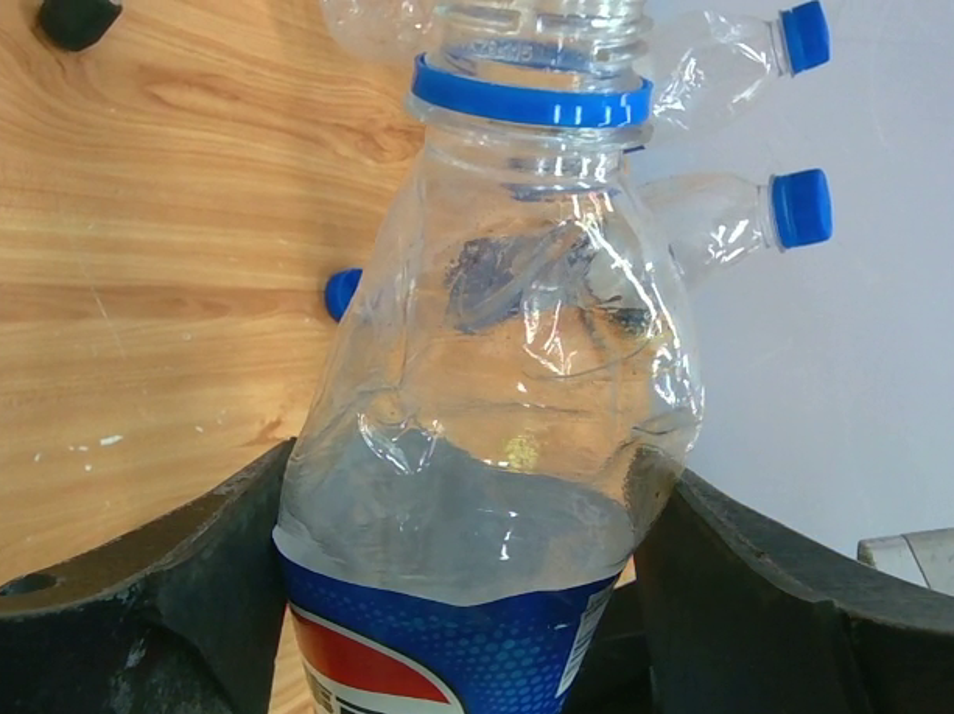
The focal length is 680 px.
Input: Jaw opening for the blue cap at (799, 190) (centimeters)? Roughly is fine. Answer in a sentence.
Output: A gripper closing on the blue cap at (799, 190) needs an opening of about 2cm.
Input: Work out how far the blue cap at (799, 190) is from the camera's viewpoint. (in centimeters) Roughly is fine. Answer in a sentence.
Output: Looking through the camera, the blue cap at (799, 190) is about 26cm away.
